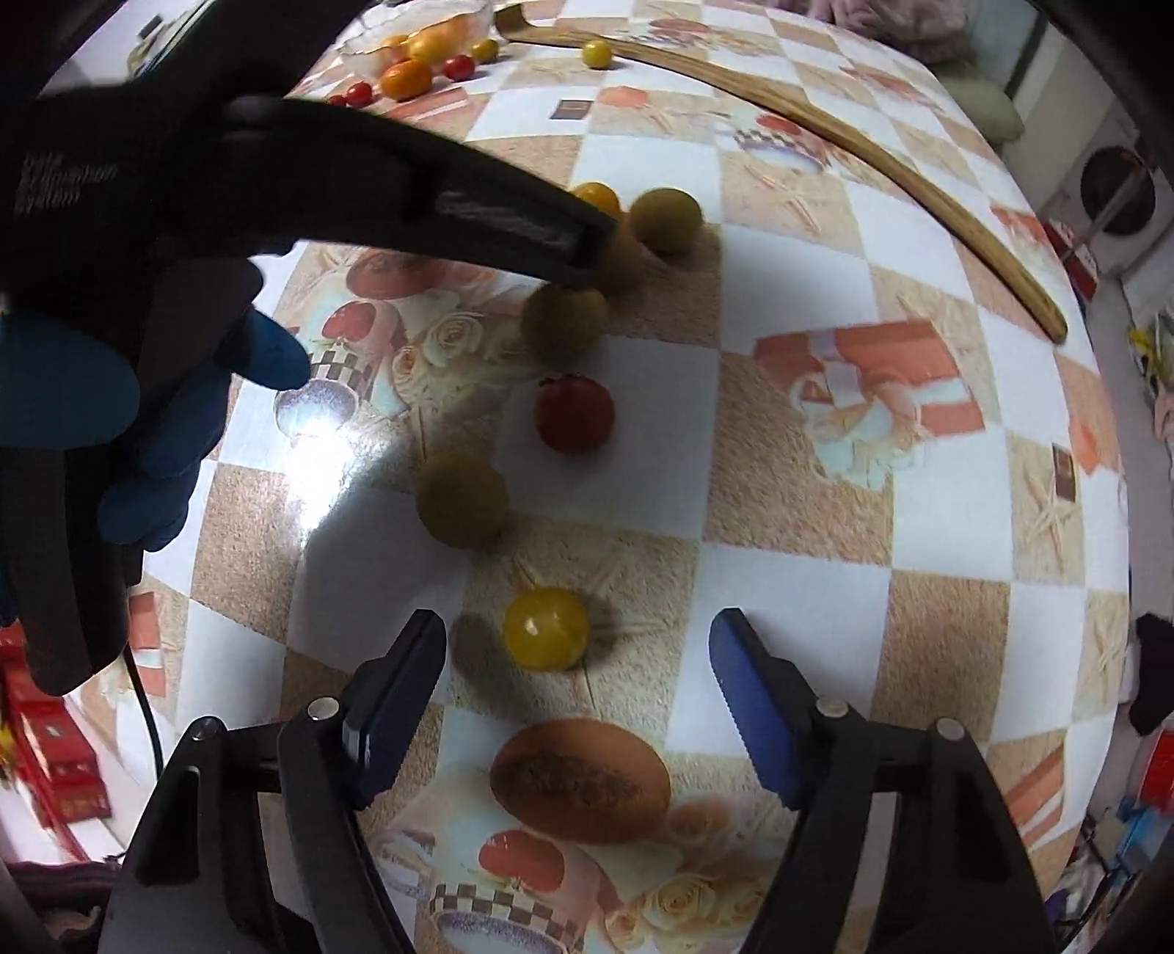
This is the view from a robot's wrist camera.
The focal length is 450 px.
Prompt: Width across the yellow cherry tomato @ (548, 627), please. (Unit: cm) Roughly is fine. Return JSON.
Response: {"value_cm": 2}

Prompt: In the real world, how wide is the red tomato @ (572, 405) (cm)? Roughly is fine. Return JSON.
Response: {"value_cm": 2}

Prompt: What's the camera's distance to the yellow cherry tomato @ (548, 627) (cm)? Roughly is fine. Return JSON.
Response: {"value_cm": 11}

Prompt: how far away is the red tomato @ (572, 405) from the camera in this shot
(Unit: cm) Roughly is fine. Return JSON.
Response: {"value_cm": 12}

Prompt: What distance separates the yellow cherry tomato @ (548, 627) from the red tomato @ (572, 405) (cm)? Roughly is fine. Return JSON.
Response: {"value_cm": 6}

